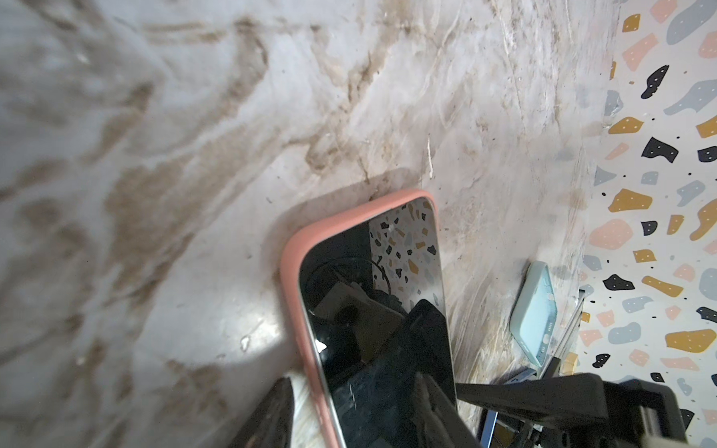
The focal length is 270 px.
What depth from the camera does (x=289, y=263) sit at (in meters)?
0.084

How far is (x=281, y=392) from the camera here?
82 millimetres

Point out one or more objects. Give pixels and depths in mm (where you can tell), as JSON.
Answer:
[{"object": "salmon-pink phone case", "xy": [294, 254], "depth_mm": 83}, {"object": "light-blue case", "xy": [535, 312]}]

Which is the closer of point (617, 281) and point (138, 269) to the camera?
point (138, 269)

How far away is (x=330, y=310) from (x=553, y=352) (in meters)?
0.492

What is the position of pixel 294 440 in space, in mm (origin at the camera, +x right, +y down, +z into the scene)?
(-25, 77, 98)

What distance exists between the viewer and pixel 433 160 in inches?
5.48

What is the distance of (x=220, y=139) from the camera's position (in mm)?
72

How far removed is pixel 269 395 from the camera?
8.1 cm

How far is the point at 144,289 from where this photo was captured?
0.209ft

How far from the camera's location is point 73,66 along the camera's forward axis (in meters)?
0.053

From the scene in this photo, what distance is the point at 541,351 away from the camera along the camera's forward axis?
34.4 centimetres

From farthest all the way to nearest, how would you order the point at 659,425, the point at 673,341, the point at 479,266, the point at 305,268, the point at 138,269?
the point at 673,341 > the point at 479,266 > the point at 659,425 > the point at 305,268 > the point at 138,269

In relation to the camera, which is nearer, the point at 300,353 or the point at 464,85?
the point at 300,353

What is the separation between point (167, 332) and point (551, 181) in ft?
1.113

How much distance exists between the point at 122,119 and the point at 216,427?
81mm

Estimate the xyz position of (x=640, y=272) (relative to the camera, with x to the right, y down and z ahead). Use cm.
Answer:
(51.9, 8.4, 50.3)

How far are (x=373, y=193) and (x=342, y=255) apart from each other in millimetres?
32
